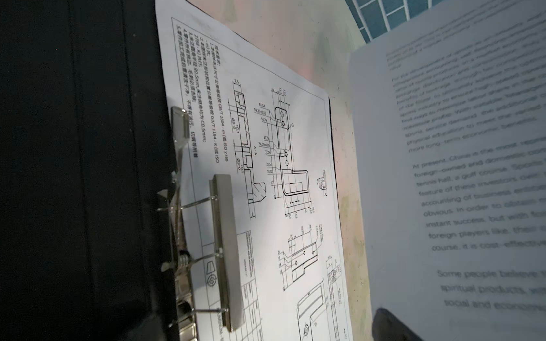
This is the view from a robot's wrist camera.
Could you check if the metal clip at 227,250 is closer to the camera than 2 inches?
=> No.
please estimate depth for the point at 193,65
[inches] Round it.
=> The camera is 5 inches from the point at 193,65.
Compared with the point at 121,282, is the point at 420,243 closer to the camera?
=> No.
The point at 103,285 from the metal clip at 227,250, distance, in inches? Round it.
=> It comes to 2 inches.
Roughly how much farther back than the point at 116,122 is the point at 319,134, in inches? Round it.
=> 7 inches farther.
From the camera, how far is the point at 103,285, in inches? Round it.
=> Roughly 3 inches.
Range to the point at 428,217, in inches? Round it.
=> Close to 6 inches.
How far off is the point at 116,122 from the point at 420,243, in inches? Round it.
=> My estimate is 7 inches.
